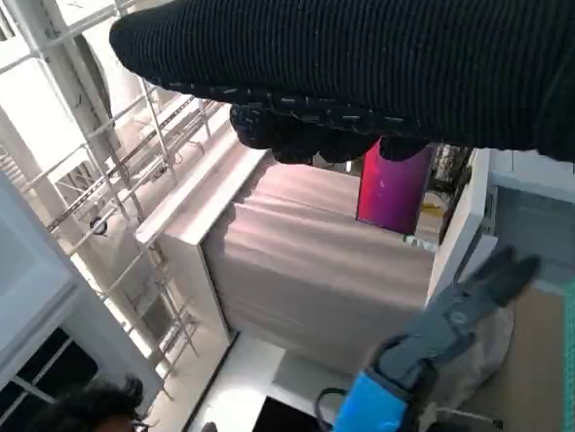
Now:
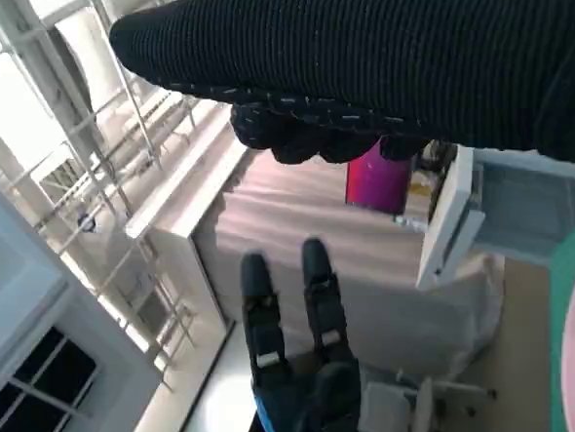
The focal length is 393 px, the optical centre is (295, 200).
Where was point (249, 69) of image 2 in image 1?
on the gripper
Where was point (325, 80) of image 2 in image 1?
on the gripper
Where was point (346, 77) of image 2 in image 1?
on the gripper
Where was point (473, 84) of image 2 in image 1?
on the gripper
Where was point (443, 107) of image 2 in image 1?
on the gripper
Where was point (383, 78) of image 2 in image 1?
on the gripper
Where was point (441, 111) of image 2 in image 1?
on the gripper
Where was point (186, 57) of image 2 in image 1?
on the gripper
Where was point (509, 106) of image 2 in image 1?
on the gripper
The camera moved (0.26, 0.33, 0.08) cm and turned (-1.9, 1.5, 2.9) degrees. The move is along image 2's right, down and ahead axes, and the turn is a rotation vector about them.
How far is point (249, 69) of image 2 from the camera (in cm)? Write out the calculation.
In image 1: it moves with the camera, so can't triangulate
Depth ≈ 6.8 cm
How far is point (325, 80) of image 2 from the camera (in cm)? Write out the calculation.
In image 1: it moves with the camera, so can't triangulate
Depth ≈ 6.4 cm
